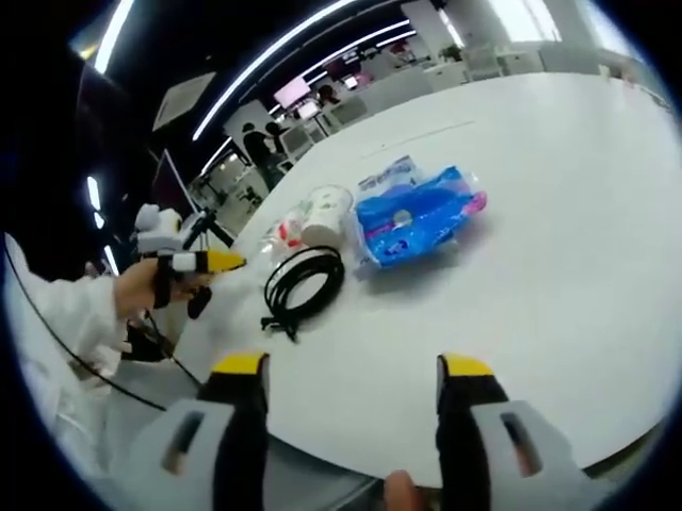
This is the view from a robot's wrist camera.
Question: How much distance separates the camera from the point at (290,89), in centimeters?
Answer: 275.0 cm or so.

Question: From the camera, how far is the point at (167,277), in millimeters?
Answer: 240 mm or so.

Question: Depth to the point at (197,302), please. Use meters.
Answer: About 0.463 m from the camera.

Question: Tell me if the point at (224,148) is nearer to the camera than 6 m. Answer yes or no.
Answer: Yes.

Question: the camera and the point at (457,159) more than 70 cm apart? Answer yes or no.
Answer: No.

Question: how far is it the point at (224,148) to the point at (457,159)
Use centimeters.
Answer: Close to 562.1 cm.

